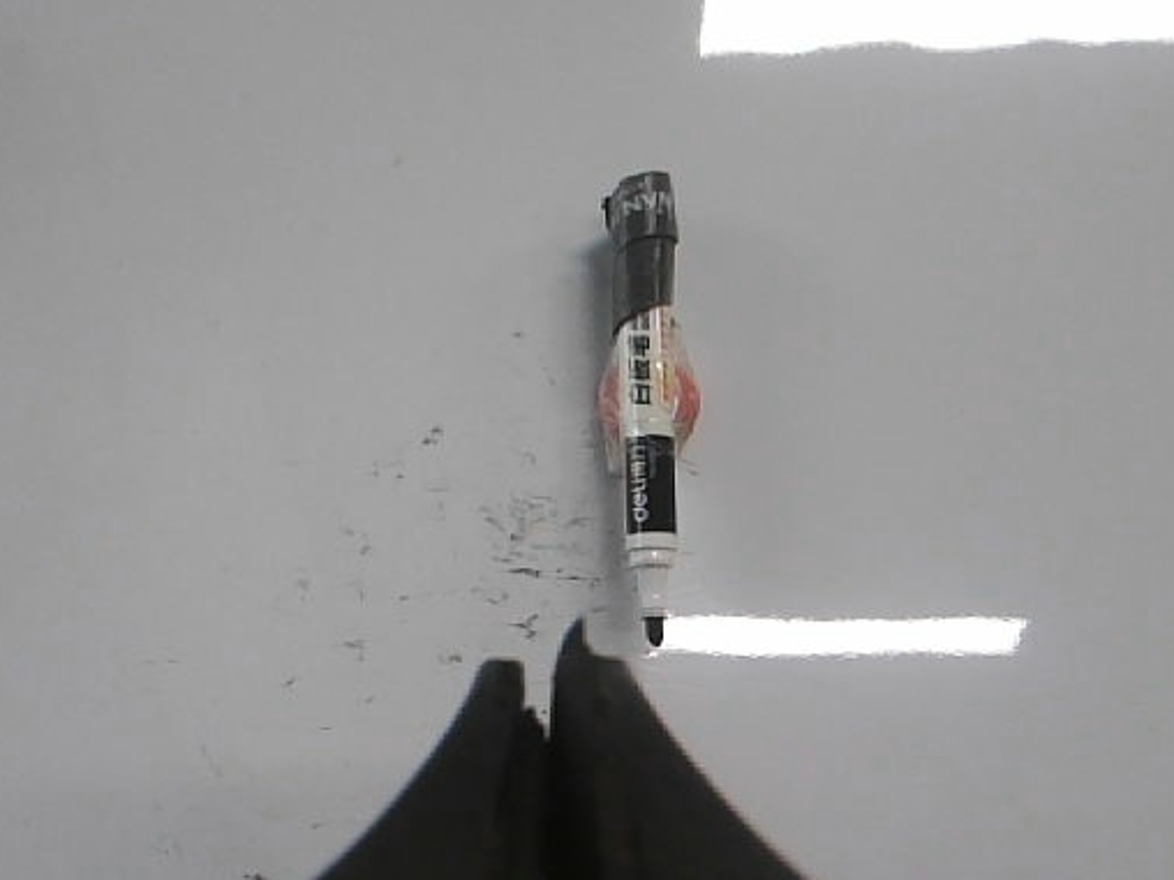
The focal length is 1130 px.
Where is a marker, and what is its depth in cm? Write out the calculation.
Position in the image: (645, 396)
Opposite edges: (649, 172), (649, 643)
Apparent size = 643 - 172 = 471 px
Real size ≈ 13.6 cm
Depth = focal length × real size / apparent size = 1130 × 13.6 / 471 = 32.6 cm
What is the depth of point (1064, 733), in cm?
32.7
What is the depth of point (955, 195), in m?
0.357
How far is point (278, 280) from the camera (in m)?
0.355
